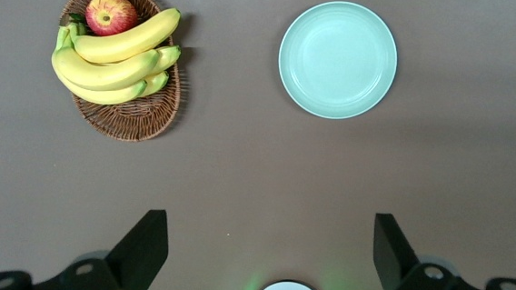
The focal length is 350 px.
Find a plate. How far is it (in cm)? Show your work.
Pixel: (338, 55)
Edge pixels: (279, 60), (396, 60)
Apparent span = 396 − 279 = 117 px
Real span ≈ 19.9 cm
Distance = focal length × real span / apparent span = 350 × 19.9 / 117 = 59.5 cm
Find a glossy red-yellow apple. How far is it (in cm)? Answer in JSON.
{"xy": [110, 15], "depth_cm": 55.6}
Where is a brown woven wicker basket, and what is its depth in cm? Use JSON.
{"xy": [140, 119], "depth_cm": 65.7}
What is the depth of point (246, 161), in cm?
67.4
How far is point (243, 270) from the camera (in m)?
0.728
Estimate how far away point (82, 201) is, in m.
0.716
